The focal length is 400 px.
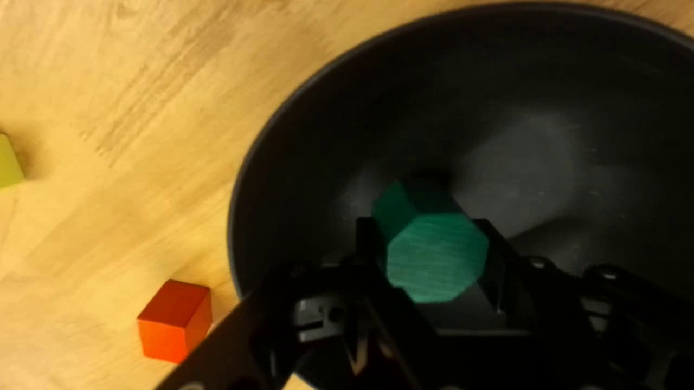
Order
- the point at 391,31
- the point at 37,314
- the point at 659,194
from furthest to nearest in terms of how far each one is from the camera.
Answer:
the point at 37,314 → the point at 659,194 → the point at 391,31

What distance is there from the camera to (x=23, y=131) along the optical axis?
0.676 ft

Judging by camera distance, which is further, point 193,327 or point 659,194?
point 193,327

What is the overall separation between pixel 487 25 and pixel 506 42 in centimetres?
2.5

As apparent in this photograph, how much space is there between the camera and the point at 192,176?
0.205 metres

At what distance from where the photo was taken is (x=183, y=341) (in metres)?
0.221

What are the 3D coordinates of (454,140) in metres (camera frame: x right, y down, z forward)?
(0.046, -0.025, 0.173)

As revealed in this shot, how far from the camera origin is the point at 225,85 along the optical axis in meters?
0.178

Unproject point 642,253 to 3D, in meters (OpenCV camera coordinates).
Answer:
(0.117, 0.022, 0.159)

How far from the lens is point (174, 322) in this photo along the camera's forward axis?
0.718 ft

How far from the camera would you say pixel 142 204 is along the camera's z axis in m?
0.218

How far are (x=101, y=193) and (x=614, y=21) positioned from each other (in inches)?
9.33

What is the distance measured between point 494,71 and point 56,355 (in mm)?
360

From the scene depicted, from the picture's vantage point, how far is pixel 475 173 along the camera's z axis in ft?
0.589

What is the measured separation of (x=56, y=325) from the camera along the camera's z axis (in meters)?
0.285

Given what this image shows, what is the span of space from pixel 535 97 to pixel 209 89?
0.455ft

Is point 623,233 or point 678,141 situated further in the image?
point 623,233
